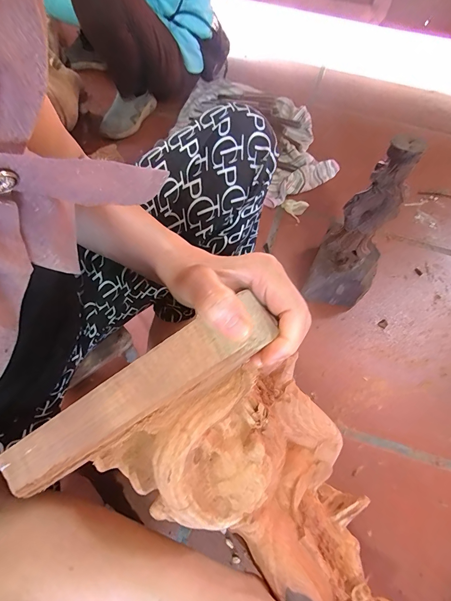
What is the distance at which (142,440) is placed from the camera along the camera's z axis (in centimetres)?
27.4

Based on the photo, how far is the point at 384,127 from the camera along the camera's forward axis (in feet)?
3.784

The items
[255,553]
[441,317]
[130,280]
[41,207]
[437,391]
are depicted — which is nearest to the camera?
[41,207]

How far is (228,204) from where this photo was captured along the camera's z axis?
396 mm

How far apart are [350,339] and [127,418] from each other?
593 mm

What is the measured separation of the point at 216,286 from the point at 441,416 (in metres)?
0.656

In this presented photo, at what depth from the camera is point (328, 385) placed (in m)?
0.648

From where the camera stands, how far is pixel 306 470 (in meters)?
0.354

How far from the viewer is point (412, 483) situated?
1.875 ft

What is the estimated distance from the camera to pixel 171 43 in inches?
32.39

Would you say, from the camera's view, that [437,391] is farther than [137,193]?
Yes

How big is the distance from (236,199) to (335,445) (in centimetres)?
32.5

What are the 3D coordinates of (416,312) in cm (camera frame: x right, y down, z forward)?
(43.8, 2.7, 73.2)

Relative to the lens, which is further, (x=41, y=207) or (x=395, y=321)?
(x=395, y=321)

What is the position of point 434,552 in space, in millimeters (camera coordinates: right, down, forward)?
(346, 416, 527)

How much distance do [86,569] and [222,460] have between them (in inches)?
4.82

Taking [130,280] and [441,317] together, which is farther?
[441,317]

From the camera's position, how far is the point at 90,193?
191 millimetres

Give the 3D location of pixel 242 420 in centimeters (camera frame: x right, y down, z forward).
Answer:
(1.5, 10.3, 27.4)

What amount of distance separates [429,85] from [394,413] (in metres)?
1.493

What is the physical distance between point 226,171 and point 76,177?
23.5cm

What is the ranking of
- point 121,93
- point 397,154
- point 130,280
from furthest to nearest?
1. point 121,93
2. point 397,154
3. point 130,280

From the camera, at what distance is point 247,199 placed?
0.405 m
